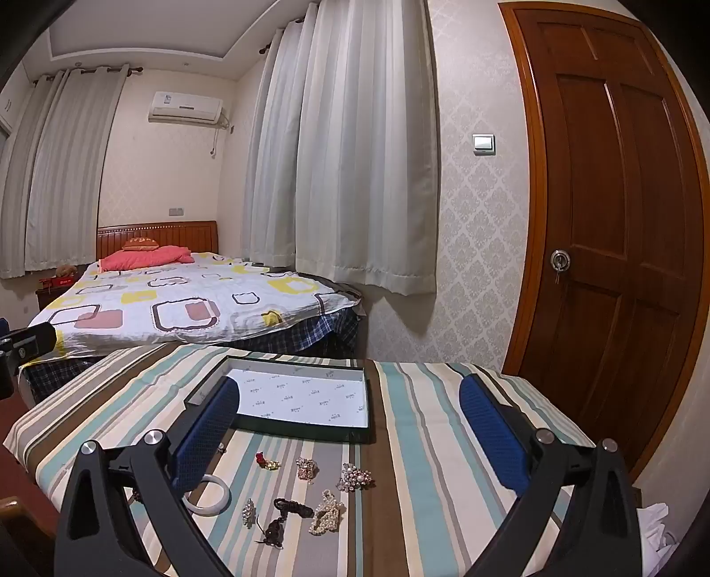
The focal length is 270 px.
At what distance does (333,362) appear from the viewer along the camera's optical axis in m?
0.718

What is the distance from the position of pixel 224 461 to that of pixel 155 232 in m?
2.729

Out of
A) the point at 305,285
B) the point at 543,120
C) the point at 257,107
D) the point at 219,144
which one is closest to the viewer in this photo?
the point at 543,120

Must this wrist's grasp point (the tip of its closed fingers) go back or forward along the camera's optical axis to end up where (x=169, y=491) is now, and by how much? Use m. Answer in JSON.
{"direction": "back", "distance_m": 0.085}

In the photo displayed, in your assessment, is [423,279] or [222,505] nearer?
[222,505]

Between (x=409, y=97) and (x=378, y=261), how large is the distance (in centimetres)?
72.5

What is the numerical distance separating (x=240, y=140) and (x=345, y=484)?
2.892m

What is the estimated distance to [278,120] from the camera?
1513mm

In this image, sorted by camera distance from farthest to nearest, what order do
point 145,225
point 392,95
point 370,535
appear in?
point 145,225 > point 392,95 > point 370,535

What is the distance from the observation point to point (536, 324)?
0.759m

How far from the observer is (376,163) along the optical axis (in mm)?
1068

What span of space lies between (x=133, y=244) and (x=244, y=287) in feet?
5.257

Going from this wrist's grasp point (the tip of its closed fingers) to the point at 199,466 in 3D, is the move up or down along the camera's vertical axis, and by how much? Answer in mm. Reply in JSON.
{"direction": "down", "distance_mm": 17}

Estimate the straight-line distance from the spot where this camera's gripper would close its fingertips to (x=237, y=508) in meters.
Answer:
0.289

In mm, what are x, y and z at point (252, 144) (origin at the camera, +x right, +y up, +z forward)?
(-703, 1195, 1706)

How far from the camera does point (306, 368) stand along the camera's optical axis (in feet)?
1.969

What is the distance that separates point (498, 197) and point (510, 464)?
0.974 metres

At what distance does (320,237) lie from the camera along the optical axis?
1326 millimetres

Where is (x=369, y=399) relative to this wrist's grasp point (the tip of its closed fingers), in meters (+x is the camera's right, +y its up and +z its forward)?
(0.047, -0.157, 0.399)

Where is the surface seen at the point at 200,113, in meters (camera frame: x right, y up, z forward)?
(-1.561, 2.039, 2.069)

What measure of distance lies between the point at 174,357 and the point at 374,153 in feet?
3.586

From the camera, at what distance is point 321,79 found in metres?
1.176

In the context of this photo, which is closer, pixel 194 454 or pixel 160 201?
pixel 194 454

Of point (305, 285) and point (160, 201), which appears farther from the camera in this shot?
point (160, 201)

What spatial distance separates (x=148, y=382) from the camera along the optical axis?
475 millimetres

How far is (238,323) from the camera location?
37.29 inches

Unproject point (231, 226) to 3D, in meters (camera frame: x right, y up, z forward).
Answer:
(-1.147, 0.779, 2.483)
